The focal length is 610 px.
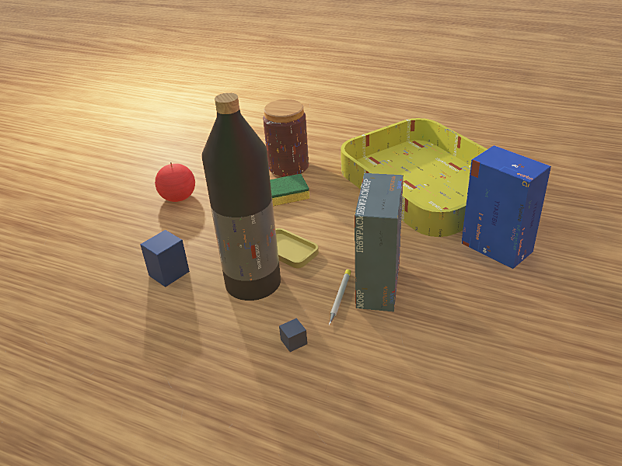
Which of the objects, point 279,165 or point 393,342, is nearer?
point 393,342

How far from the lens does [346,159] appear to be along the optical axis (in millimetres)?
1162

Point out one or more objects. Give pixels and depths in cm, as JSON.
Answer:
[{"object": "block", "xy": [165, 258], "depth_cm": 93.3}, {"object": "tray", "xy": [295, 248], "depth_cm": 101.4}, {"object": "box", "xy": [378, 241], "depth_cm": 81.3}, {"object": "sponge", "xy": [288, 189], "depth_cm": 112.3}]

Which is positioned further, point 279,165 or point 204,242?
point 279,165

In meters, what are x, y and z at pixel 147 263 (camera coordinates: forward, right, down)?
(0.960, -0.259, 0.049)

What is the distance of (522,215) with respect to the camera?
88.8cm

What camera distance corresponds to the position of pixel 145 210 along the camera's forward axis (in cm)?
113.6

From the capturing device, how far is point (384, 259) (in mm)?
831

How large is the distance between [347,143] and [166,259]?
0.45 meters

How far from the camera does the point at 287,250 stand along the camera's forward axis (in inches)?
39.82

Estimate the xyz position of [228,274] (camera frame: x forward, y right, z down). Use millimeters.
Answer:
(905, -122, 62)

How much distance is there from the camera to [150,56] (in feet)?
5.91

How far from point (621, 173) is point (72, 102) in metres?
1.29

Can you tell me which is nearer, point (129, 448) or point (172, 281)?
point (129, 448)

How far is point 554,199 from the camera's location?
3.594 feet

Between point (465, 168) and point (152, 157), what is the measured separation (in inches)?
25.70

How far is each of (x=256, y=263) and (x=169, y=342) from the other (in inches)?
6.55

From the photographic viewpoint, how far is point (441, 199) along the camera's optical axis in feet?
3.63
